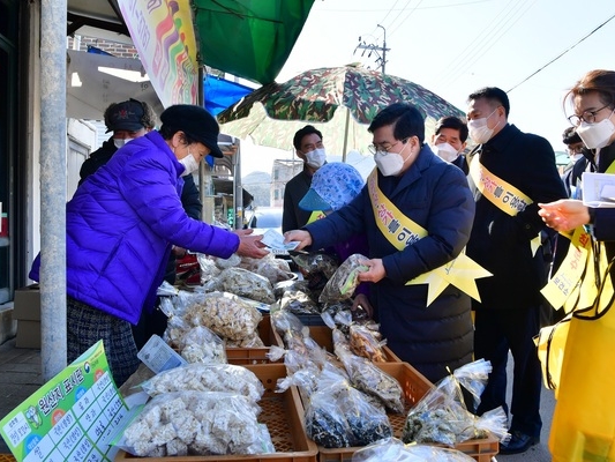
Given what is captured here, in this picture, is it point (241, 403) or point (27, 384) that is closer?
point (241, 403)

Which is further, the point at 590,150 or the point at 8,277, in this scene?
the point at 8,277

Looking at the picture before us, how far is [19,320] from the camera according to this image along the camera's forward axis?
4.27 m

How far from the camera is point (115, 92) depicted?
18.2 feet

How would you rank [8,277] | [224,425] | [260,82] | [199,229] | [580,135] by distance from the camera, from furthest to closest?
[260,82] → [8,277] → [580,135] → [199,229] → [224,425]

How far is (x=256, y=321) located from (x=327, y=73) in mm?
3030

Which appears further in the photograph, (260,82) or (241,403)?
(260,82)

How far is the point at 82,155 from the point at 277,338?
8274mm

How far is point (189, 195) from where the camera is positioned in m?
3.72

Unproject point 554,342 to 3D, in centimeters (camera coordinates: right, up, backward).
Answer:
(115, -52, -228)

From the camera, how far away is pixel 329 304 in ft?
8.32

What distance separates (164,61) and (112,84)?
111 inches

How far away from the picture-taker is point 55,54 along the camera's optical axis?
133 cm

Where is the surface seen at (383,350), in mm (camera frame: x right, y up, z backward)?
(325, -509, -2095)

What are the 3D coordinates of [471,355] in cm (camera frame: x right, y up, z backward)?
(78, -59, -234)

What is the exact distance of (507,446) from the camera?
3192mm

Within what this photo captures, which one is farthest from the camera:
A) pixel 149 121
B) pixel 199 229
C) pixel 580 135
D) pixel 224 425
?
pixel 149 121

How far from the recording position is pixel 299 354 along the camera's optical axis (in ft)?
6.31

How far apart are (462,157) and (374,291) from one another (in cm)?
205

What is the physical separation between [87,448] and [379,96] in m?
3.61

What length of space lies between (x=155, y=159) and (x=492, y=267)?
2.19 metres

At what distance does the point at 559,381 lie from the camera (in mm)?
2231

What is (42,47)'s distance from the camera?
4.32 feet
